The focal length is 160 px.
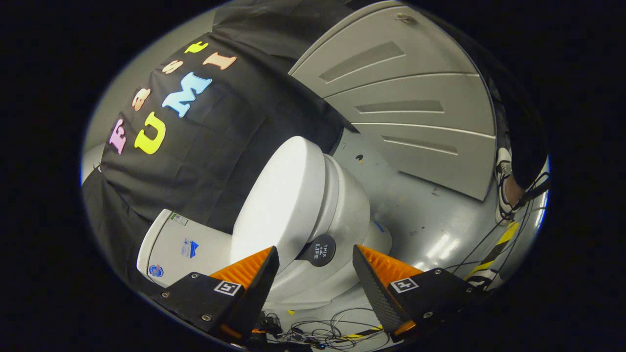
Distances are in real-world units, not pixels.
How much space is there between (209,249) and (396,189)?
63.5 cm

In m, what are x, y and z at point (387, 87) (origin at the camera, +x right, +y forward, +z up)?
(0.096, 0.168, 0.149)

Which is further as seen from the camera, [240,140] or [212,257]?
[240,140]

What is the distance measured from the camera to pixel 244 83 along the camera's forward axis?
29.81 inches

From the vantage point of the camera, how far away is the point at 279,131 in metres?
0.929

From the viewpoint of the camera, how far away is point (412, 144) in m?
0.281

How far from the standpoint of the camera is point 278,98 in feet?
2.843

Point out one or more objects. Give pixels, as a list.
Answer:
- white ceramic toilet (342, 215)

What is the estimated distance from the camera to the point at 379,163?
2.065 ft

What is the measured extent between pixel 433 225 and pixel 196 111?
4.348 ft

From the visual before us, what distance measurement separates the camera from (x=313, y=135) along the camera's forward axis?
101.6 centimetres

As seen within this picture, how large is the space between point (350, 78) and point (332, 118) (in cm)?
89.9

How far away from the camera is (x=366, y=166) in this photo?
675 mm

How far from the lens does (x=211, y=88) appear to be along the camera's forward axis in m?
0.682

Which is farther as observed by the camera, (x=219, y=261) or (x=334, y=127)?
(x=334, y=127)

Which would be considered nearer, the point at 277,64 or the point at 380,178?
the point at 380,178

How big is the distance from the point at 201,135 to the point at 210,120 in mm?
124

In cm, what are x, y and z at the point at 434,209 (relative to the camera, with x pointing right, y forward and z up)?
(34.7, 38.0, -9.0)
